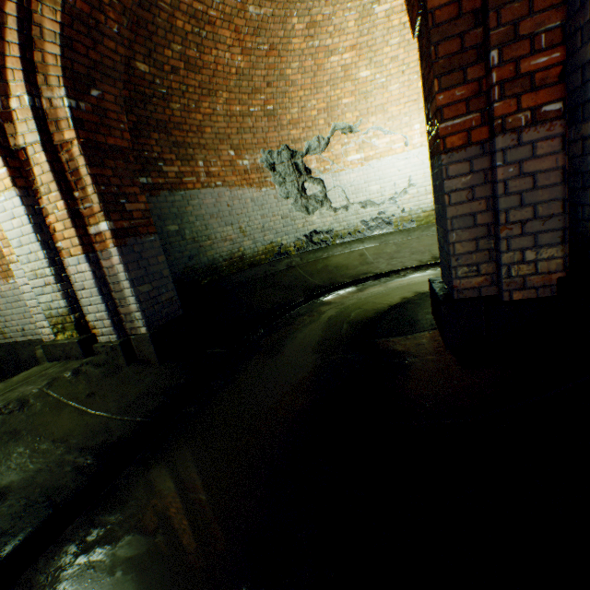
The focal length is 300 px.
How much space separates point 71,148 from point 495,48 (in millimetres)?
3657

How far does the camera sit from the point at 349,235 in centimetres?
708

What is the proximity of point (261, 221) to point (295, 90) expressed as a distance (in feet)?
8.63

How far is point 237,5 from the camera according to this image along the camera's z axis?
172 inches

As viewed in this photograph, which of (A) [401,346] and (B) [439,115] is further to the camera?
(A) [401,346]

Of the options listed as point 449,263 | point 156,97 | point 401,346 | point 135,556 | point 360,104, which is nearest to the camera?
point 135,556

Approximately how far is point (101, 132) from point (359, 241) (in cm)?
529

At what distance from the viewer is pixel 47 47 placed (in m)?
2.69

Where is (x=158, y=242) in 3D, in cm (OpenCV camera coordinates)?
(-174, -66, 375)

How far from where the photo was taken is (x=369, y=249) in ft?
22.6

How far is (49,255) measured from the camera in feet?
10.5

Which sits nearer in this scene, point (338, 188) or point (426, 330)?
point (426, 330)

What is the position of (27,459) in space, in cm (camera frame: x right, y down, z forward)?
(-198, 122, 218)

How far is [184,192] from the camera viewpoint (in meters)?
5.09

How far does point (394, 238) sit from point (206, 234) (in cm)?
426

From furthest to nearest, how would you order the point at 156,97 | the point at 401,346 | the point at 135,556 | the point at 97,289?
1. the point at 156,97
2. the point at 97,289
3. the point at 401,346
4. the point at 135,556

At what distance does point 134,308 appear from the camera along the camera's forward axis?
3.38 metres

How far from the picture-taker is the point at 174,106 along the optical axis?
4719 mm

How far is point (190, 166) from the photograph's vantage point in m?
5.16

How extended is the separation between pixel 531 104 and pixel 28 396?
4.43 meters

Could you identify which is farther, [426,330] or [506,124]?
[426,330]

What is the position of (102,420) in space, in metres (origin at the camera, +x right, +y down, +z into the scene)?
(-1.66, 1.09, 2.55)

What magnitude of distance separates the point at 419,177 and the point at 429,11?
16.9ft
